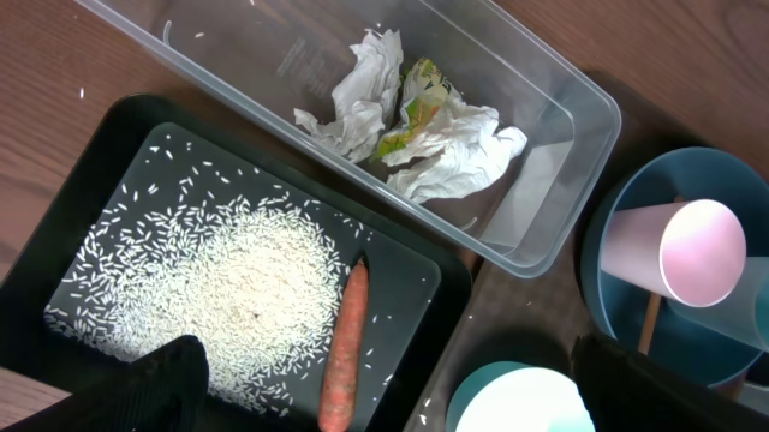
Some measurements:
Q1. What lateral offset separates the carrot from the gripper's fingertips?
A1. 3.3 centimetres left.

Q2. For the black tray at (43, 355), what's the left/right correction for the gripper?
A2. 22.6 centimetres left.

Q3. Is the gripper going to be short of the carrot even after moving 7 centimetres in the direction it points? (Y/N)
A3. Y.

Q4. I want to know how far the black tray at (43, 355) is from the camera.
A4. 25.5 centimetres.

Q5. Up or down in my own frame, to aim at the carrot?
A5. Down.

